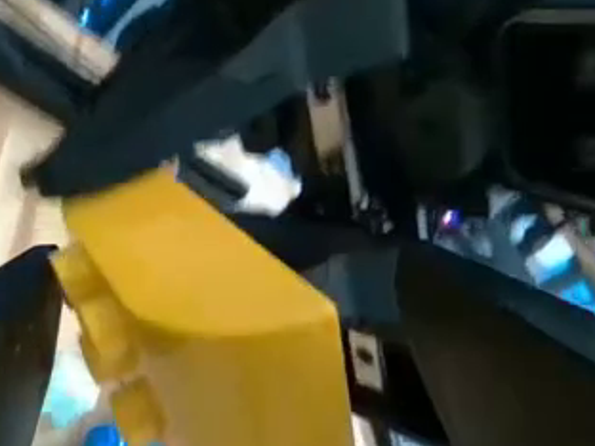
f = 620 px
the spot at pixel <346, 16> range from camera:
11.8 cm
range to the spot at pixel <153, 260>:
7.9 cm
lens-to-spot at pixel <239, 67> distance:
11.1 cm
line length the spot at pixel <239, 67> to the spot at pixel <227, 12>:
3.0 cm
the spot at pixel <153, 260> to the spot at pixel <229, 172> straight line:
63.9 cm
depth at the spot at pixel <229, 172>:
71.3 cm
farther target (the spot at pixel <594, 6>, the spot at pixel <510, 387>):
The spot at pixel <594, 6>
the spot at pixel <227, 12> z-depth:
13.4 cm
